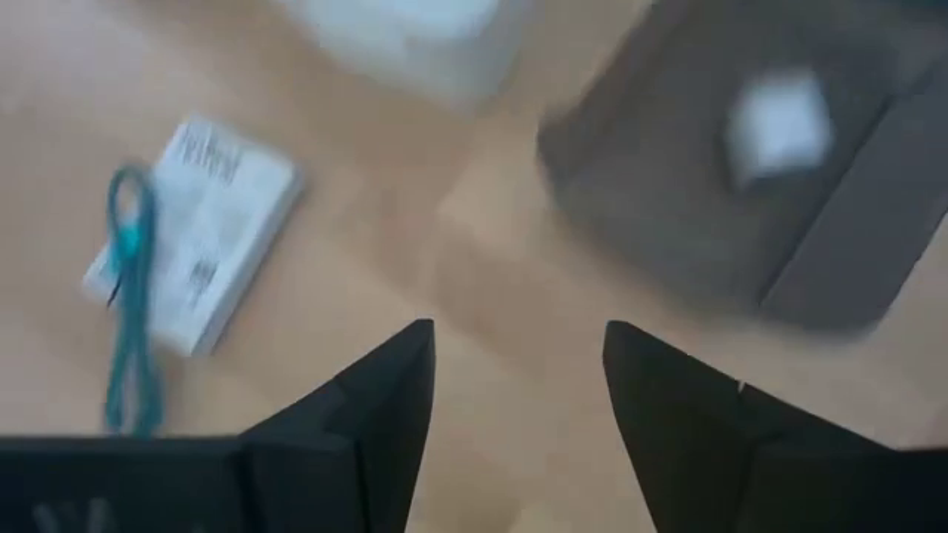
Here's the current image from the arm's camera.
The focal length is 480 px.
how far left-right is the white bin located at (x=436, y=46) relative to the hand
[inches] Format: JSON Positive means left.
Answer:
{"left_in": 1.1}
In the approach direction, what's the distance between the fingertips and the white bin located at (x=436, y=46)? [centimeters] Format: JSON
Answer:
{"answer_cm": 13.9}
